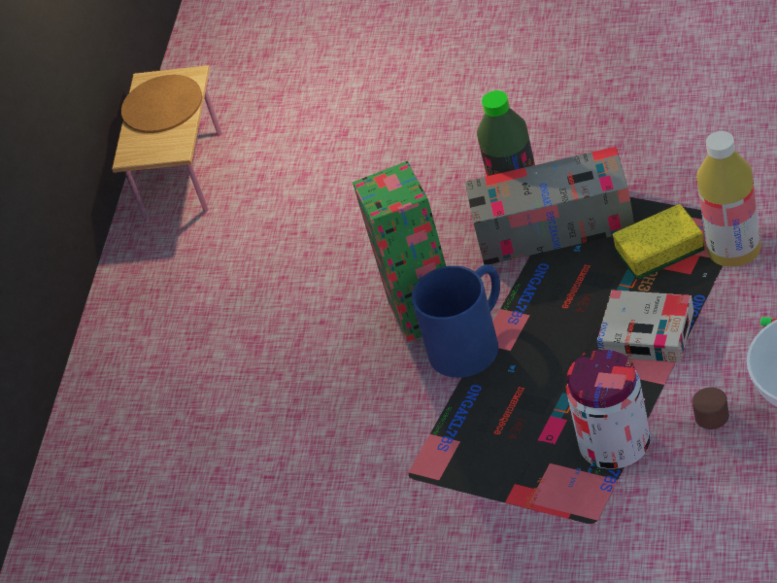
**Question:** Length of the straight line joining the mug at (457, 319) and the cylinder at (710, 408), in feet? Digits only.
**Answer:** 0.9

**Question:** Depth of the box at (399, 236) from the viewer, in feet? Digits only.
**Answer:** 7.8

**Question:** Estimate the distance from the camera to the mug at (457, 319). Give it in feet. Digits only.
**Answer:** 7.8

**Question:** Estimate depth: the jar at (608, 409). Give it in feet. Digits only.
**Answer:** 7.4

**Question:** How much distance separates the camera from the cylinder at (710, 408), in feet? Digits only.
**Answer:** 7.6

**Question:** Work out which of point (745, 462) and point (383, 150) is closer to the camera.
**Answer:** point (745, 462)

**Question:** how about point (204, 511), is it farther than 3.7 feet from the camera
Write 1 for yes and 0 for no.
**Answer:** 1

